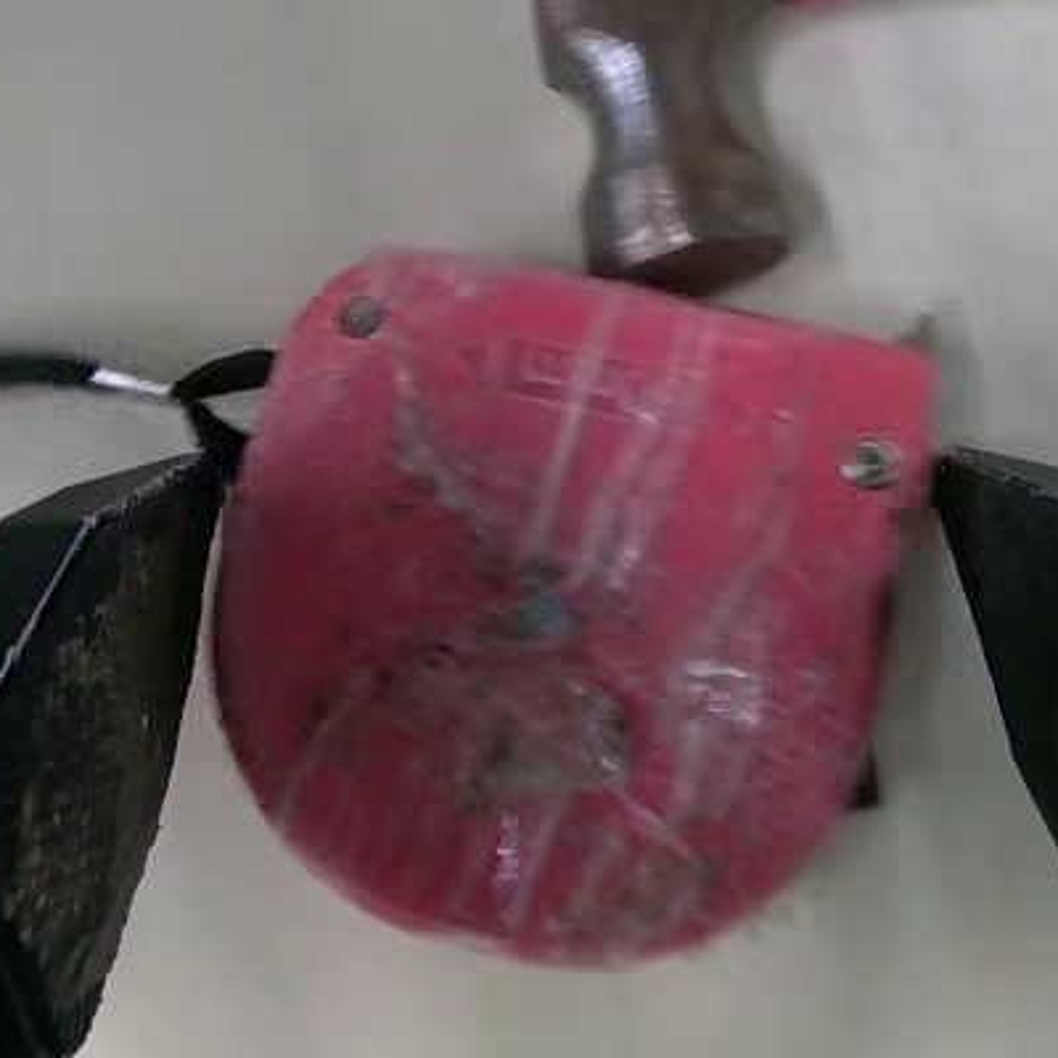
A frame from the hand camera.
The width of the red tape measure is 2.2 inches.
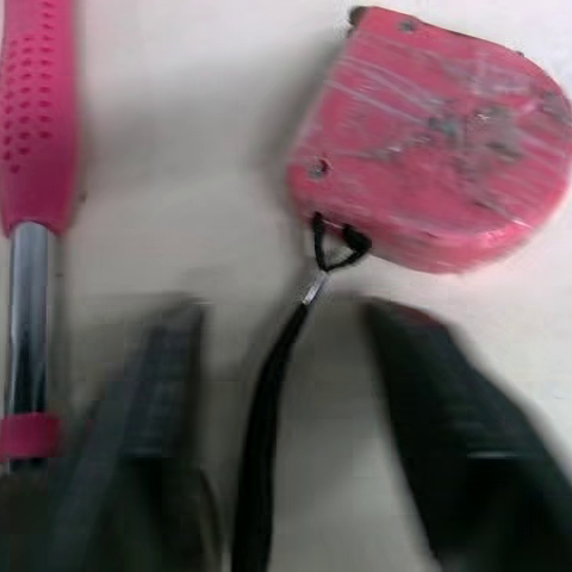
The width of the tape measure is 2.2 inches.
